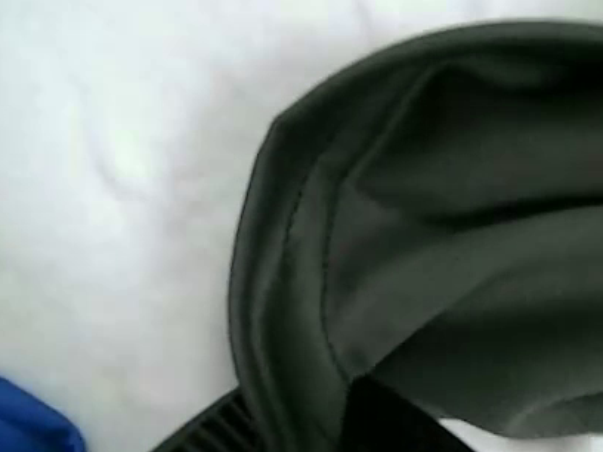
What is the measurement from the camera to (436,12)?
0.365 ft

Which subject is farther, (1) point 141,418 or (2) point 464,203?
(1) point 141,418

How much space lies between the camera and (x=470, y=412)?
0.370 ft

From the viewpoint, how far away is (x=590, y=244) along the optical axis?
10.3 centimetres

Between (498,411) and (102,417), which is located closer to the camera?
(498,411)

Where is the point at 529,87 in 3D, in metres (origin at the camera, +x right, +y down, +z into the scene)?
(0.035, -0.021, 0.102)

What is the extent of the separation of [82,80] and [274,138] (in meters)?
0.039

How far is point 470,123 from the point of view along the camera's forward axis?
104mm

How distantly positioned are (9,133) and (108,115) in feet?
0.062

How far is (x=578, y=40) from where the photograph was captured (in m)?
0.094

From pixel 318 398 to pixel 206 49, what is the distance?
0.207ft

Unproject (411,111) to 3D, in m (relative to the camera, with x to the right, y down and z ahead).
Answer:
(0.017, -0.018, 0.105)

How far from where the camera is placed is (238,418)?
11.0cm

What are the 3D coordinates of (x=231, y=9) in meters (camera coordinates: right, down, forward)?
(-0.012, -0.036, 0.116)

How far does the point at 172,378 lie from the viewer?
13.1 cm

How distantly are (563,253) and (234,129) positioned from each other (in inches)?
2.35

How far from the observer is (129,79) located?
121mm

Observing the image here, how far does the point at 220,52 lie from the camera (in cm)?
11.8

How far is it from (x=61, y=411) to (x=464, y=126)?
95 millimetres

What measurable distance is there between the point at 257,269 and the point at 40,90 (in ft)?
0.167

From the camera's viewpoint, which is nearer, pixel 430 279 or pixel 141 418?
pixel 430 279
